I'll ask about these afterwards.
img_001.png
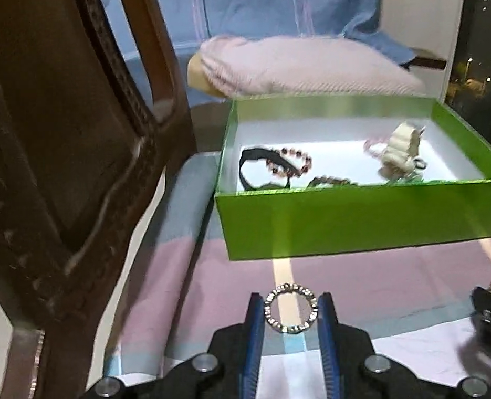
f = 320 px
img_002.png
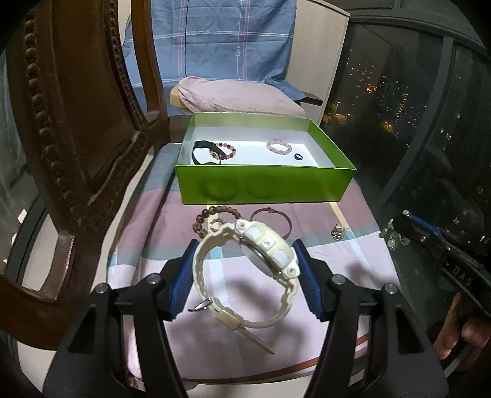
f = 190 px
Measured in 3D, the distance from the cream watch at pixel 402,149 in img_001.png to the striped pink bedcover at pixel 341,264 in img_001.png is 15.1 cm.
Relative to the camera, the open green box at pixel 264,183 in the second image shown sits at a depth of 26.2 cm.
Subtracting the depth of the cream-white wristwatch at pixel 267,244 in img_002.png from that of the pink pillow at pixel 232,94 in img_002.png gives 37.6 cm.
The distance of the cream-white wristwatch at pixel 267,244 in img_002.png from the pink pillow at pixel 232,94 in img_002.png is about 48.3 cm.
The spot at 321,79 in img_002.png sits 98.3 cm from the camera.
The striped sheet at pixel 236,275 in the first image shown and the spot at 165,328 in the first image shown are 8.0 cm apart.
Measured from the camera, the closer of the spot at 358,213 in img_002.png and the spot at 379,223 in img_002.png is the spot at 358,213 in img_002.png.
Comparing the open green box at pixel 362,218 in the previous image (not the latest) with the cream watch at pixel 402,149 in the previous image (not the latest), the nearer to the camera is the open green box.
